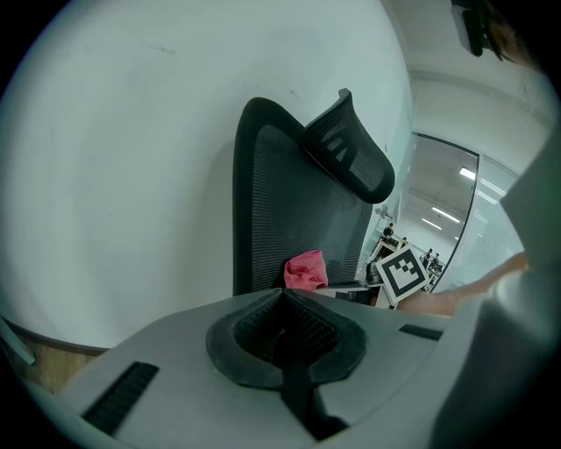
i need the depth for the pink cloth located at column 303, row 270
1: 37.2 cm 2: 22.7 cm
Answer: 2
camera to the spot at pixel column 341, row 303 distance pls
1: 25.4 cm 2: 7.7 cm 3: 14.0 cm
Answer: 2
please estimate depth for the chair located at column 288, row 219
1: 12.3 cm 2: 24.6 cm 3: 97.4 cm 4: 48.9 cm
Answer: 2
